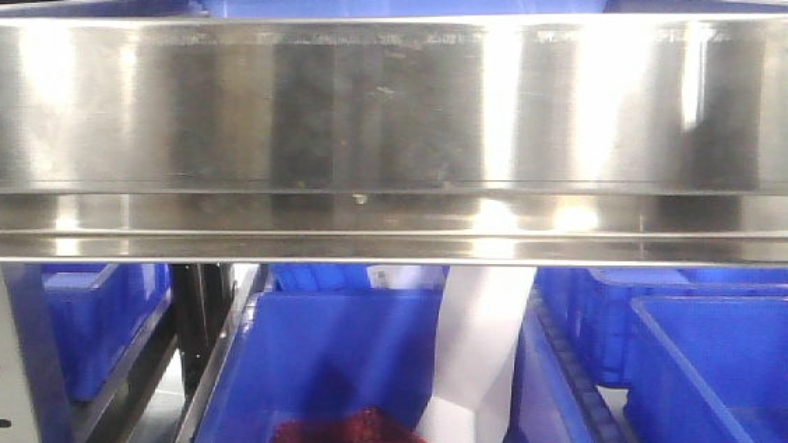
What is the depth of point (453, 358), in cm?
87.6
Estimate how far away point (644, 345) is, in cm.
85.6
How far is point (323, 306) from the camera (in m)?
0.893
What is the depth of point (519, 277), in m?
0.829
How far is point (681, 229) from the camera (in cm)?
30.5
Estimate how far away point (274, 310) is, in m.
0.894
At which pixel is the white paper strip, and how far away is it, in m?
(484, 309), 0.842 m
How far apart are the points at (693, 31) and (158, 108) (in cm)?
20.4
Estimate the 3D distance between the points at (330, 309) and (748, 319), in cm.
53.6
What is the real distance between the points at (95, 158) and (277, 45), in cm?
8.6
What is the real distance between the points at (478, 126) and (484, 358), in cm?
64.3
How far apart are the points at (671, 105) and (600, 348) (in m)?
0.801
